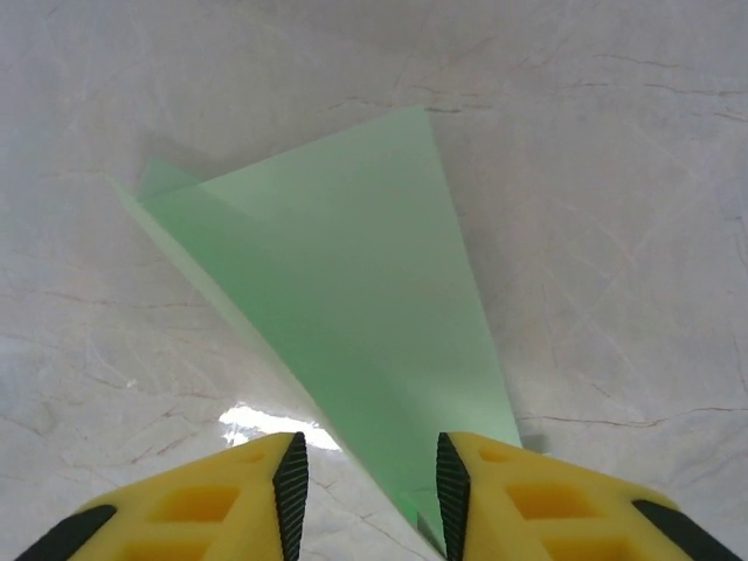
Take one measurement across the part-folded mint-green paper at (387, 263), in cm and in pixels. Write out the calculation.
Actual size ≈ 6.1 cm
Endpoints: (281, 361), (451, 206)
Size in the image = √((451 − 281)² + (361 − 206)²) = 230 px
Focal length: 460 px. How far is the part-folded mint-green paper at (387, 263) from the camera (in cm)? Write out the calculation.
Distance from the camera = focal length × actual size / size in the image = 460 × 6.1 / 230 = 12.2 cm
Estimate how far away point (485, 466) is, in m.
0.073
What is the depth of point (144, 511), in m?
0.061
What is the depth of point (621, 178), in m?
0.114
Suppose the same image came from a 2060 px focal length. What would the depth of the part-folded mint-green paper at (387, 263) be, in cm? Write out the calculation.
Distance from the camera = focal length × actual size / size in the image = 2060 × 6.1 / 230 = 54.6 cm
